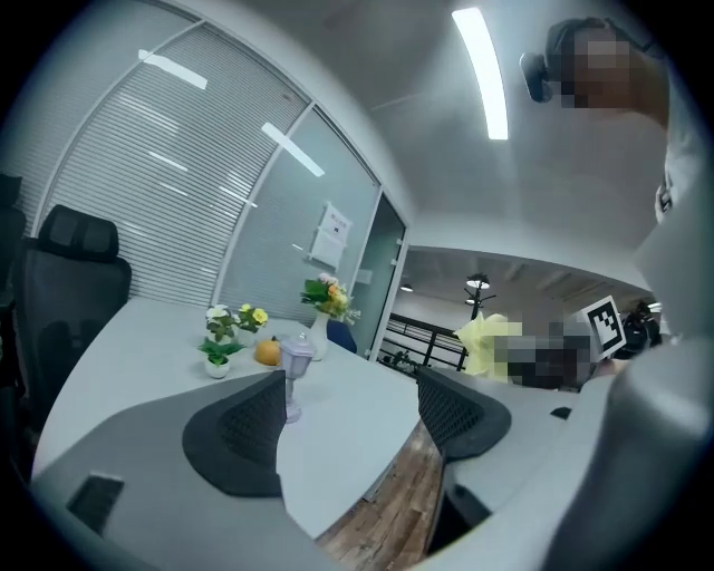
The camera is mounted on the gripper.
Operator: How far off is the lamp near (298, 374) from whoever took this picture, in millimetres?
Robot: 297
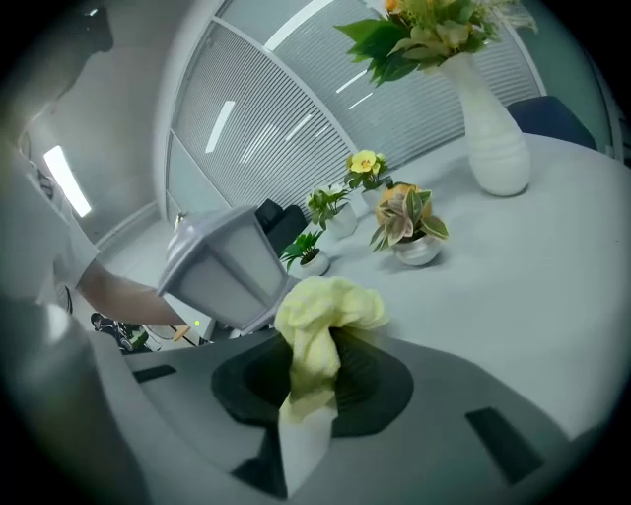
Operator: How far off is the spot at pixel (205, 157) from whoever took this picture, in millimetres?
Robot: 993
